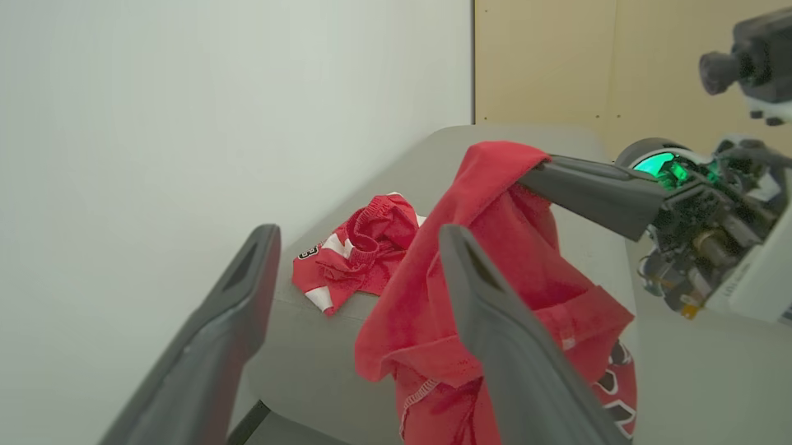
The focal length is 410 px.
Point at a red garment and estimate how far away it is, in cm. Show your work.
Location: (347, 266)
Edges: (308, 298), (415, 216)
Size in the image = sqrt((415 - 308)**2 + (298 - 216)**2) = 135 px
True size ~ 18.7 cm
Distance from the camera = focal length * true size / size in the image = 410 * 18.7 / 135 = 56.8 cm
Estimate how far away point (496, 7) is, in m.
1.676
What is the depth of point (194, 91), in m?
0.575
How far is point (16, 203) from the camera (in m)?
0.402
